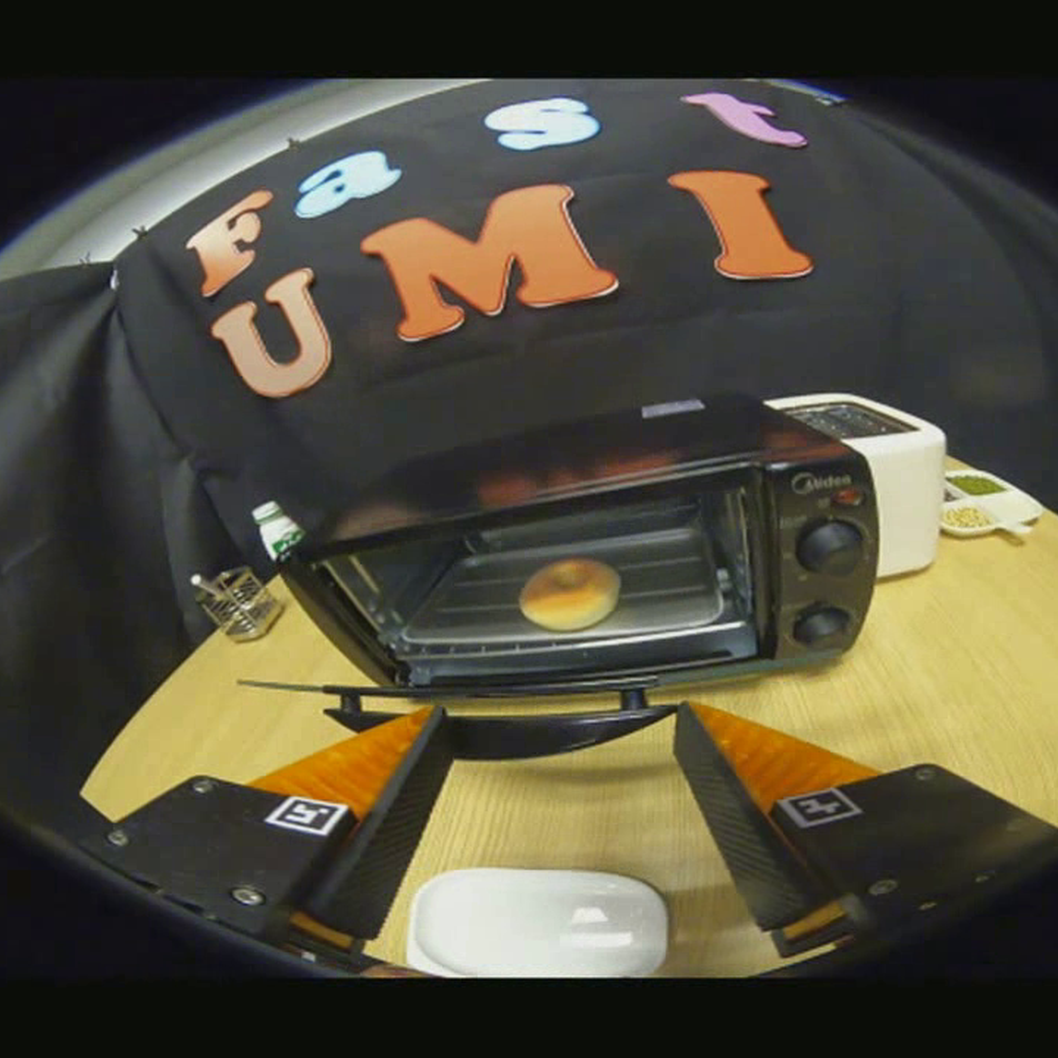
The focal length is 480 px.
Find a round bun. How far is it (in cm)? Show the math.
Pixel: (570, 592)
Edges: (519, 595), (619, 595)
Size in the image = 619 - 519 = 100 px
Physical size ≈ 7.3 cm
Distance = focal length × physical size / size in the image = 480 × 7.3 / 100 = 35.0 cm
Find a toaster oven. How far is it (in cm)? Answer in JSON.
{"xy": [607, 537], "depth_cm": 44.2}
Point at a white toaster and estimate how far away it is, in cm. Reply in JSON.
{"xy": [900, 476], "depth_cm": 29.7}
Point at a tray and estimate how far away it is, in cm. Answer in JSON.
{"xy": [488, 610], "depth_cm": 36.6}
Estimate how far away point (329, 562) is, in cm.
29.0
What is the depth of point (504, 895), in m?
0.192
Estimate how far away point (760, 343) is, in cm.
62.4
